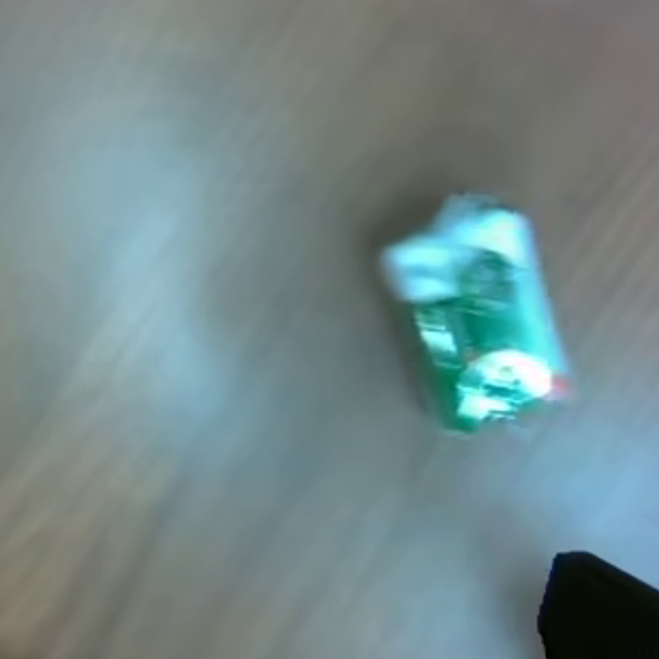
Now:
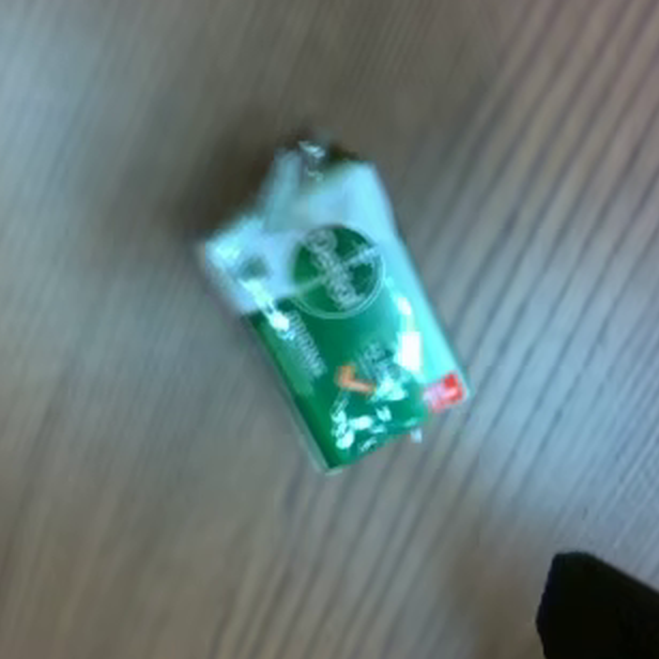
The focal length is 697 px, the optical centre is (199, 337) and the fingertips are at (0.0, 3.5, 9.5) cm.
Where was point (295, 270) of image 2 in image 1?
[460, 277]
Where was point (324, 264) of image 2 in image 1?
[482, 277]
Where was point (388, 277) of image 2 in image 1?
[527, 294]
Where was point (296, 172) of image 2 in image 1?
[467, 211]
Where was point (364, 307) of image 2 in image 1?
[508, 312]
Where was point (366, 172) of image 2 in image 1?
[519, 219]
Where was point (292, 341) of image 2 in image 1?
[446, 327]
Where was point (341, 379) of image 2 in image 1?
[477, 363]
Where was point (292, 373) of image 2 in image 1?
[442, 352]
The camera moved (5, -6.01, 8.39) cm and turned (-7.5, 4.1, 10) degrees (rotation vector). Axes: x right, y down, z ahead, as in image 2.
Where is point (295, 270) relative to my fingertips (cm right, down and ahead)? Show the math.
Same point in image 1: (460, 277)
Lens distortion: small
With the camera's turn undone = (460, 277) rotated by (7.5, -4.1, -10) degrees = (388, 146)
Parallax in y = 146 - 270 = -124 px
Pixels from centre = 146 - 337 = -191 px
Depth = (focal length · move down - pixels from centre · move ahead) / parallax = (697 · (-6.01) - (-191) · 8.39) / (-124) = (-4188.97 - (-1602.49)) / (-124) = -2586.48 / (-124) = 20.9 cm
Right of the camera = (x - centre x) · depth / focal length = (295 - 199) · 20.9 / 697 = 2.9 cm
Down from the camera = (y - centre y) · depth / focal length = (270 - 337) · 20.9 / 697 = -2.0 cm
From the fingertips = (right, down, depth) - fingertips = (2.9, -2.0, 20.9) - (0.0, 3.5, 9.5) = (2.9, -5.5, 11.4) cm
If I closed now, would that point be between the fingertips? no
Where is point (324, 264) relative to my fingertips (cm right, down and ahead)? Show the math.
Same point in image 1: (482, 277)
Lens distortion: small
With the camera's turn undone = (482, 277) rotated by (7.5, -4.1, -10) degrees = (409, 142)
Parallax in y = 142 - 264 = -122 px
Pixels from centre = 142 - 337 = -195 px
Depth = (focal length · move down - pixels from centre · move ahead) / parallax = (697 · (-6.01) - (-195) · 8.39) / (-122) = (-4188.97 - (-1636.05)) / (-122) = -2552.92 / (-122) = 20.9 cm
Right of the camera = (x - centre x) · depth / focal length = (324 - 199) · 20.9 / 697 = 3.7 cm
Down from the camera = (y - centre y) · depth / focal length = (264 - 337) · 20.9 / 697 = -2.2 cm
From the fingertips = (right, down, depth) - fingertips = (3.7, -2.2, 20.9) - (0.0, 3.5, 9.5) = (3.7, -5.7, 11.4) cm
If I closed now, would that point be between the fingertips? no
